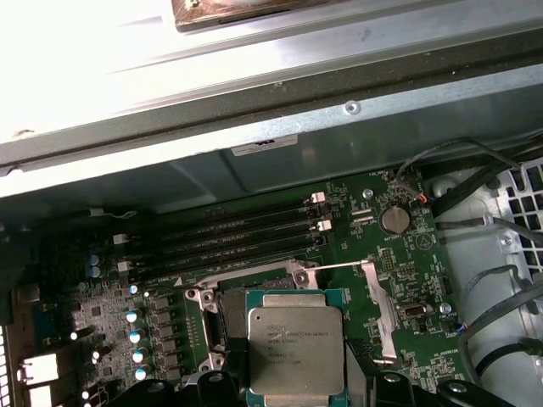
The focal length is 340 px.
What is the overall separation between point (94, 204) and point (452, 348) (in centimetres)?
26.3

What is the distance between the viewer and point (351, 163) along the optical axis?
8.61 inches

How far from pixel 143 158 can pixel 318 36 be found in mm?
239

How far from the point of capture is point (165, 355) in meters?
0.243

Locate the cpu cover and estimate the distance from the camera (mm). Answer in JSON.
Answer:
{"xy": [384, 310], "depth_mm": 193}

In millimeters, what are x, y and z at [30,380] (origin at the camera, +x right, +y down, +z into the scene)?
(-160, 114, 220)

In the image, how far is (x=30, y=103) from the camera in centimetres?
29.5

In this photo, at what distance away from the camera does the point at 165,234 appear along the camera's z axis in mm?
257

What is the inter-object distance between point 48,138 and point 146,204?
117mm

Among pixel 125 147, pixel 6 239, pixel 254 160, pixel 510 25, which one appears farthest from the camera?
pixel 510 25

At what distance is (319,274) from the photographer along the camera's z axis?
251 mm

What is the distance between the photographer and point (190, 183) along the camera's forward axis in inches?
7.52

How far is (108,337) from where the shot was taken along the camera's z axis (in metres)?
0.251

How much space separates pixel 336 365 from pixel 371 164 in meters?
0.140

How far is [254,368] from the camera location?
0.141m

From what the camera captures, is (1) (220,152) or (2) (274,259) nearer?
(1) (220,152)

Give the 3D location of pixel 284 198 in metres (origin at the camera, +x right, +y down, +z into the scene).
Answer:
(0.010, -0.007, 0.257)

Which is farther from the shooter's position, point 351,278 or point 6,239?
point 351,278
